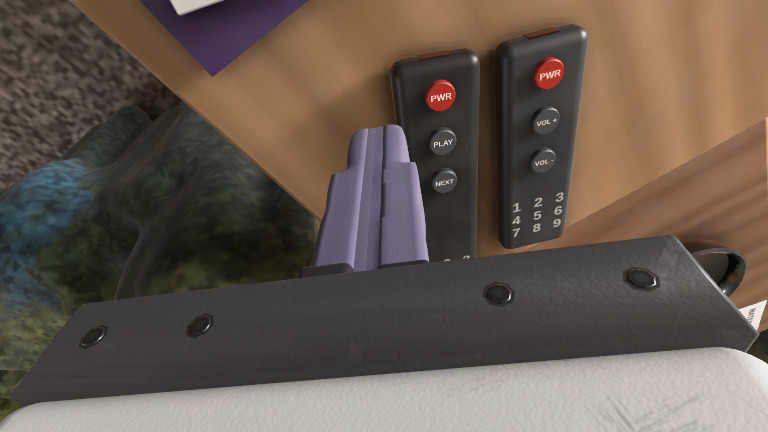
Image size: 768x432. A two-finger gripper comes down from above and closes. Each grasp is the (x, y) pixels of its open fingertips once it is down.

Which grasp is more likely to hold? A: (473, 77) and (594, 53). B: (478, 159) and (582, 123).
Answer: B

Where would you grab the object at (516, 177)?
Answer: [[477, 163], [582, 137]]

